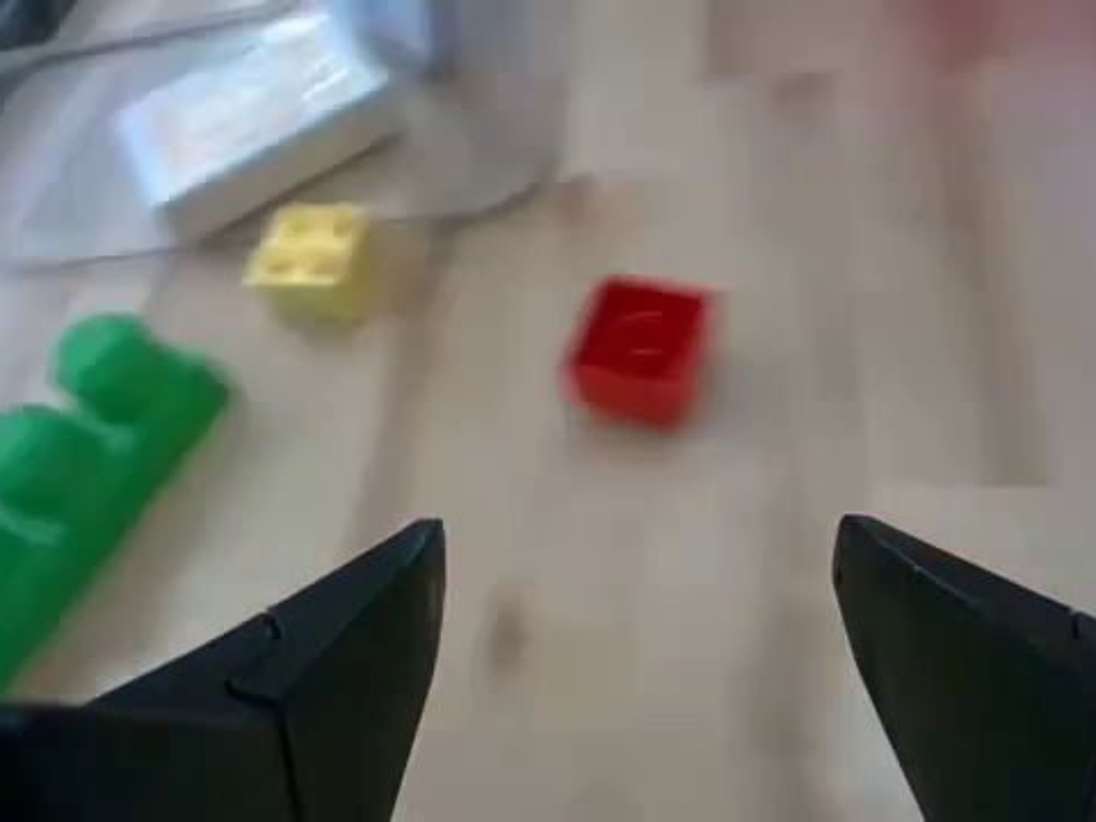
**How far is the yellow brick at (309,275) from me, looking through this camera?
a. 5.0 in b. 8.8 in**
b. 8.8 in

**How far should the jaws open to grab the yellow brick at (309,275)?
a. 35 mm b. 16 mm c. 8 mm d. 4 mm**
a. 35 mm

